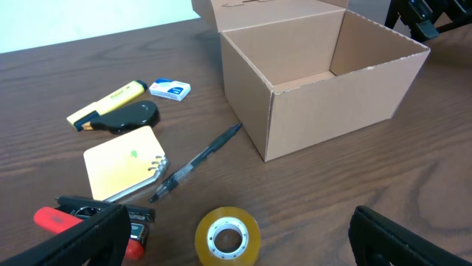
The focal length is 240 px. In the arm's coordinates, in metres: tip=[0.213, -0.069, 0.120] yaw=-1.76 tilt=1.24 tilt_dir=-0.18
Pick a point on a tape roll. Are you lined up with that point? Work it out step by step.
Tape roll: at (225, 218)
Going straight down, the gripper lands: below the picture
Error right in the picture ≈ -0.012 m
Error up in the picture ≈ 0.054 m
Picture right, in the arm's axes = (cos(yaw), sin(yaw)) = (cos(-1.76), sin(-1.76)) = (-0.188, -0.982)
Picture up, in the arm's axes = (-sin(yaw), cos(yaw)) = (0.982, -0.188)
Move = error right · picture right + error up · picture up = -0.012 · (-0.188, -0.982) + 0.054 · (0.982, -0.188) = (0.055, 0.002) m
Goal = tip + move = (0.213, -0.069) + (0.055, 0.002) = (0.268, -0.067) m
Distance to move = √(0.055² + 0.002²) = 0.055 m
Lined up (within 0.02 m)? 0.055 ≥ 0.02, so no
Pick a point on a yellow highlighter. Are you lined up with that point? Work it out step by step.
Yellow highlighter: at (135, 88)
Going straight down, the gripper lands: below the picture
Error right in the picture ≈ -0.157 m
Error up in the picture ≈ 0.258 m
Picture right, in the arm's axes = (cos(yaw), sin(yaw)) = (cos(-1.76), sin(-1.76)) = (-0.188, -0.982)
Picture up, in the arm's axes = (-sin(yaw), cos(yaw)) = (0.982, -0.188)
Move = error right · picture right + error up · picture up = -0.157 · (-0.188, -0.982) + 0.258 · (0.982, -0.188) = (0.283, 0.106) m
Goal = tip + move = (0.213, -0.069) + (0.283, 0.106) = (0.496, 0.037) m
Distance to move = √(0.283² + 0.106²) = 0.302 m
Lined up (within 0.02 m)? 0.302 ≥ 0.02, so no
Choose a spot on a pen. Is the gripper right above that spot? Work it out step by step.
Pen: at (172, 180)
Going straight down, the gripper lands: below the picture
Error right in the picture ≈ -0.070 m
Error up in the picture ≈ 0.101 m
Picture right, in the arm's axes = (cos(yaw), sin(yaw)) = (cos(-1.76), sin(-1.76)) = (-0.188, -0.982)
Picture up, in the arm's axes = (-sin(yaw), cos(yaw)) = (0.982, -0.188)
Move = error right · picture right + error up · picture up = -0.070 · (-0.188, -0.982) + 0.101 · (0.982, -0.188) = (0.112, 0.050) m
Goal = tip + move = (0.213, -0.069) + (0.112, 0.050) = (0.325, -0.019) m
Distance to move = √(0.112² + 0.050²) = 0.123 m
Lined up (within 0.02 m)? 0.123 ≥ 0.02, so no
